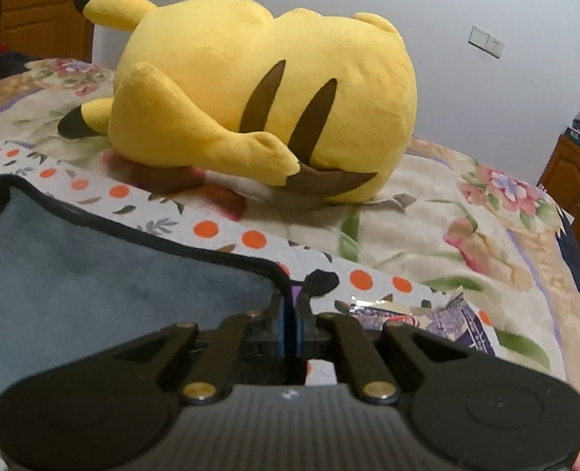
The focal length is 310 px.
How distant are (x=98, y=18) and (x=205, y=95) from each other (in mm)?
238

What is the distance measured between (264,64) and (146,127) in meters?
0.138

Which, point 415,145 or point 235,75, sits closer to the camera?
point 235,75

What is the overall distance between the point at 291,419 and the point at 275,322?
5.4 centimetres

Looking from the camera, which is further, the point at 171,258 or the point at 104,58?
the point at 104,58

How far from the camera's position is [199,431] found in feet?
0.144

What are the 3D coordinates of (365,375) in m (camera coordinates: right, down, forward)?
(0.017, 0.031, 0.061)

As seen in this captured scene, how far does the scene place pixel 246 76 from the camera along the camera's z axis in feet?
0.943

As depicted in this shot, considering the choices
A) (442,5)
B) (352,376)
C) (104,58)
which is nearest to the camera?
(352,376)

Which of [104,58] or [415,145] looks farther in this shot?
[104,58]

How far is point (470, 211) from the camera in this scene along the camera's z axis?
0.459 m

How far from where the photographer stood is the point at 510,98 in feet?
3.467

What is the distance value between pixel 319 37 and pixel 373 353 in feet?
1.029

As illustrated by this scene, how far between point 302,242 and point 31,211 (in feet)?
0.892

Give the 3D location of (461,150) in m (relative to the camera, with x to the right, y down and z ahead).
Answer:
(0.834, -0.408, 1.278)

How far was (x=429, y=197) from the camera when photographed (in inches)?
17.76

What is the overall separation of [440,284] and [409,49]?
1.212 metres

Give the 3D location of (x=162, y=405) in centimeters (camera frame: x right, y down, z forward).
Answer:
(-2.5, 3.3, 4.9)

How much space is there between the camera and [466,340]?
17.9cm

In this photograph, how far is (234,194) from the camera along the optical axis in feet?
1.128

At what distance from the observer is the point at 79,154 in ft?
1.078

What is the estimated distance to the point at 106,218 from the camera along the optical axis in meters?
0.229

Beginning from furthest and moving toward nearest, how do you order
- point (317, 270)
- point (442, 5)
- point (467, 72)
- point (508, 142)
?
point (508, 142), point (467, 72), point (442, 5), point (317, 270)
